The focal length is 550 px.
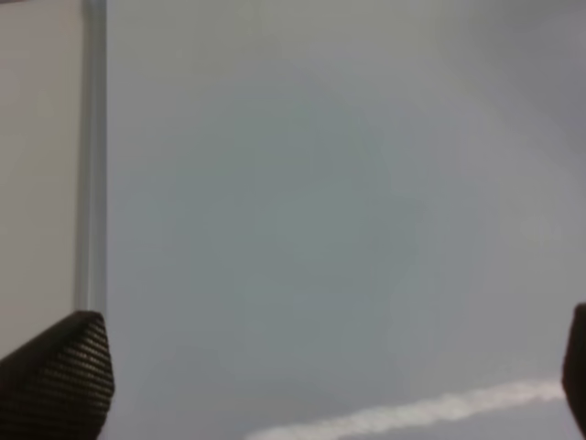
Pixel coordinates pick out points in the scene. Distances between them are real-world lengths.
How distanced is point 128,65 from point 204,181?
141 mm

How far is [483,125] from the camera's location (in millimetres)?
465

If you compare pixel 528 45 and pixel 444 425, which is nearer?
pixel 444 425

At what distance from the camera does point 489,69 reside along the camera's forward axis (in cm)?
49.0

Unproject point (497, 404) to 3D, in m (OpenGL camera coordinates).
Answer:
(0.134, -0.121, -0.376)

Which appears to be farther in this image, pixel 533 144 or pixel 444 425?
pixel 533 144

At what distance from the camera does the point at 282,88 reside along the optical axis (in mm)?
486

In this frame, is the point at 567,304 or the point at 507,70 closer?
the point at 567,304

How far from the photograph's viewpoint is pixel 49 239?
438 millimetres

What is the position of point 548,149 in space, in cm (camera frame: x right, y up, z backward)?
(20.3, 5.9, -45.3)

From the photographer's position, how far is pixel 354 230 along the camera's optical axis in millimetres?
429

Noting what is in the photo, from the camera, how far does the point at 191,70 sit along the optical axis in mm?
497

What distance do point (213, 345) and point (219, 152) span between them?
160 mm

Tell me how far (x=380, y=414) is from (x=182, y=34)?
14.58 inches

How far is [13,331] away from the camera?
408mm

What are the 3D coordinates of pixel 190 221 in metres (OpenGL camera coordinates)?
(-0.084, 0.002, -0.438)

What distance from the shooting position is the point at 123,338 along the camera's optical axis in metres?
0.40

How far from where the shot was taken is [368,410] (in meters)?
0.38

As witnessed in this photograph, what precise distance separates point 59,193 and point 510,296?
359 mm

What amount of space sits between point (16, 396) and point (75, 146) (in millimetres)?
418

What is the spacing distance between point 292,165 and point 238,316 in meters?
0.13
